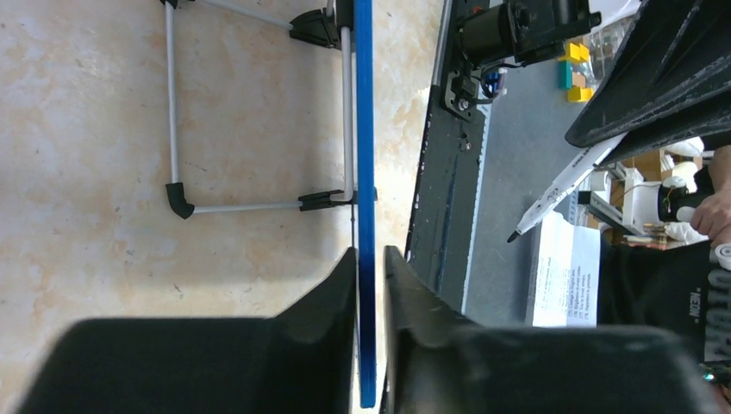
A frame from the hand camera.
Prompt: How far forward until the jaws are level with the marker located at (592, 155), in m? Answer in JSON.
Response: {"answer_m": 0.05}

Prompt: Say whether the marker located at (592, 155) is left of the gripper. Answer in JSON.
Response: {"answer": false}

